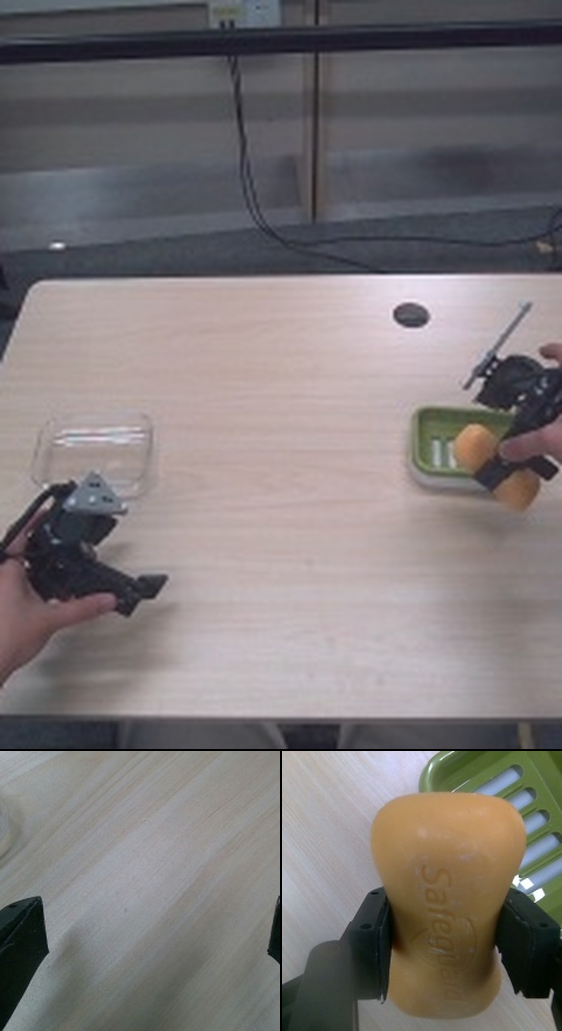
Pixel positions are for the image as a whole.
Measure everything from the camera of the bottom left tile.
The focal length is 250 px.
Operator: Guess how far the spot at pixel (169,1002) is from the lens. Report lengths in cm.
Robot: It's 11.8 cm away.
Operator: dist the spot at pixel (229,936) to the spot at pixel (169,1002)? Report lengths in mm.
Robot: Somewhere around 44 mm.
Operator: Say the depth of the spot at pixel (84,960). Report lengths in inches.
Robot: 4.7 in.
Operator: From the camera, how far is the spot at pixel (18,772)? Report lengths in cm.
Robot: Looks like 14.9 cm.
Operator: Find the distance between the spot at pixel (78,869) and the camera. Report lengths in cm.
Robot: 13.4 cm from the camera.
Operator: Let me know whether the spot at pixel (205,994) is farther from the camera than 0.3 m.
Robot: No.
